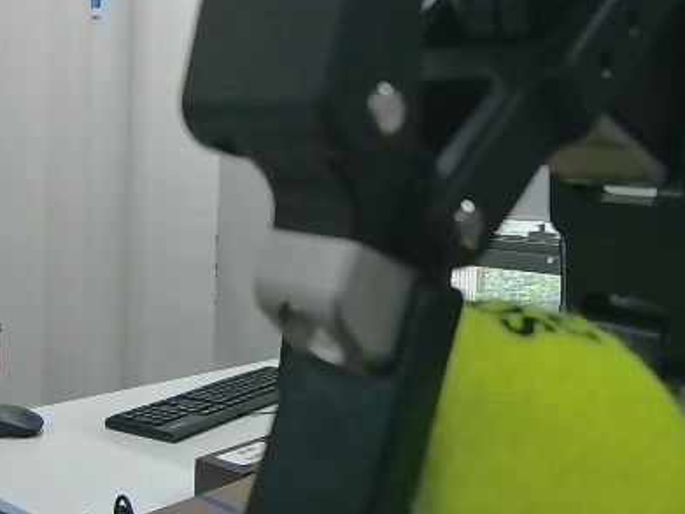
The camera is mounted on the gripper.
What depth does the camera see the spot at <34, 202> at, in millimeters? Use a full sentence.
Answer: In camera coordinates, the spot at <34, 202> has a depth of 2695mm.
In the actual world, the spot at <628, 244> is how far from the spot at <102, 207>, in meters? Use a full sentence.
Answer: Measured in 3D, the distance from the spot at <628, 244> to the spot at <102, 207> is 2.55m.
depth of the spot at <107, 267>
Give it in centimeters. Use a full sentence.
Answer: The distance from the camera to the spot at <107, 267> is 260cm.
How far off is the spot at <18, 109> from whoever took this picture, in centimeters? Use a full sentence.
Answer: The spot at <18, 109> is at a depth of 263cm.
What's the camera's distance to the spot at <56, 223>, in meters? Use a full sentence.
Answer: The spot at <56, 223> has a depth from the camera of 2.72m.
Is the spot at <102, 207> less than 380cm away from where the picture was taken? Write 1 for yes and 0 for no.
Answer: 1
